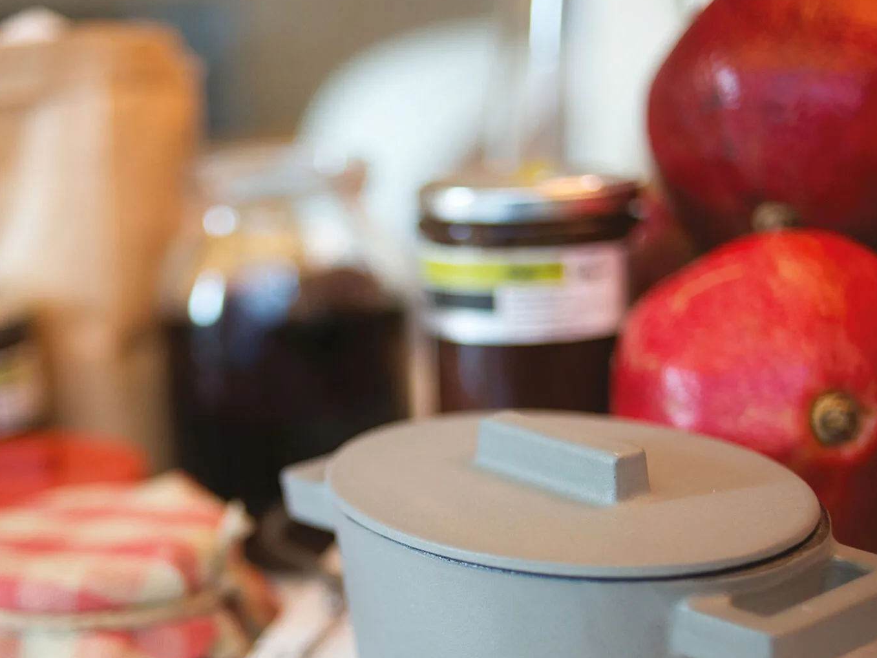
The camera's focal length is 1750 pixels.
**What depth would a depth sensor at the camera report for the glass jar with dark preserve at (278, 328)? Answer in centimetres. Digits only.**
62.8

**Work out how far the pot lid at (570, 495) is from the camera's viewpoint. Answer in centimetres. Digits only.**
41.8

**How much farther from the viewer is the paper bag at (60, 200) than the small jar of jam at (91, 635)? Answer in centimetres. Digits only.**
18.8

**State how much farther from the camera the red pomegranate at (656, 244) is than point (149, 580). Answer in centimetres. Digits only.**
10.6

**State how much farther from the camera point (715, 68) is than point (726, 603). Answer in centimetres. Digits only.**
13.3

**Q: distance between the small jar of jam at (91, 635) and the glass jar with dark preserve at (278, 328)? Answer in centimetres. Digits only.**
17.9

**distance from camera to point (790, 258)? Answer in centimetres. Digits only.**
48.4

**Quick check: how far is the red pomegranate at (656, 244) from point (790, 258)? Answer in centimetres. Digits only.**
11.4

